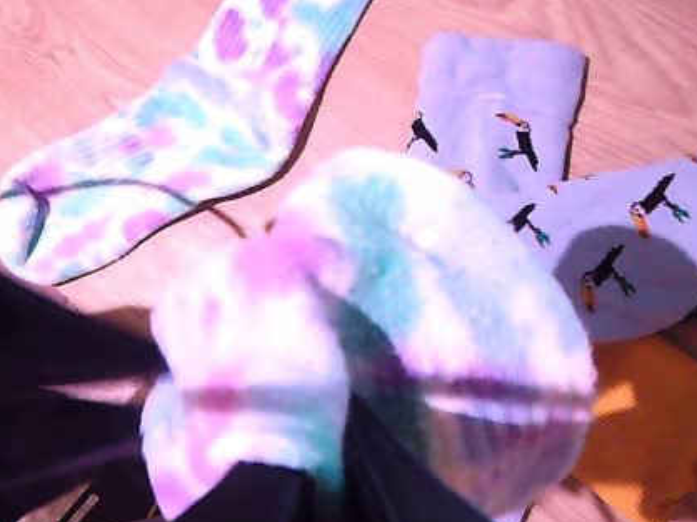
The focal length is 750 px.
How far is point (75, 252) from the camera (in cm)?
40.9
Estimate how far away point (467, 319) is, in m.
0.130
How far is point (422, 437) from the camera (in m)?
0.120
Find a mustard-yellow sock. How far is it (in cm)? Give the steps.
Location: (656, 427)
Edge pixels: (596, 492), (693, 358)
Size in the image = √((693 - 596)² + (492 - 358)²) = 165 px
Physical size ≈ 7.3 cm
Depth = focal length · physical size / size in the image = 750 · 7.3 / 165 = 33.2 cm
